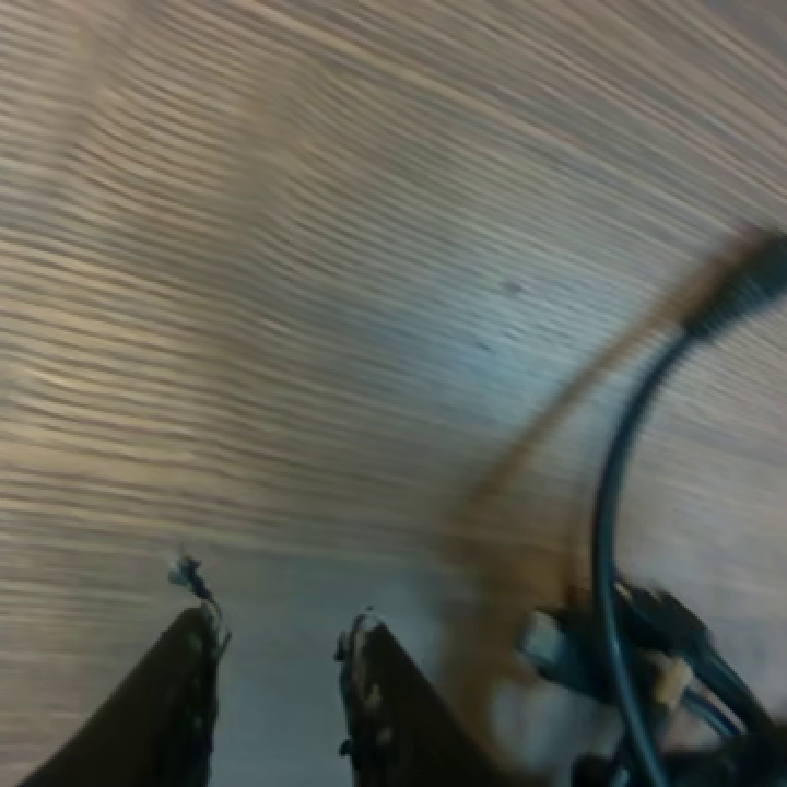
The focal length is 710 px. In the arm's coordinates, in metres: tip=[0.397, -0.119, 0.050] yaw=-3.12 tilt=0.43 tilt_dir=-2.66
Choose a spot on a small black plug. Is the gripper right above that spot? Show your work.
Small black plug: pixel (772, 269)
Going straight down, the gripper lands at: (173, 480)
Error right in the image ≈ 0.175 m
Error up in the image ≈ 0.041 m
Image right, in the arm's axes = (cos(yaw), sin(yaw)) = (cos(-3.12), sin(-3.12)) = (-1.000, -0.022)
Image up, in the arm's axes = (-sin(yaw), cos(yaw)) = (0.022, -1.000)
Move = error right × image right + error up × image up = 0.175 × (-1.000, -0.022) + 0.041 × (0.022, -1.000) = (-0.174, -0.045) m
Target = tip + move = (0.397, -0.119) + (-0.174, -0.045) = (0.223, -0.164) m
Distance to move = √((-0.174)² + (-0.045)²) = 0.180 m
Lined up (within 0.02 m)? 0.180 ≥ 0.02, so no
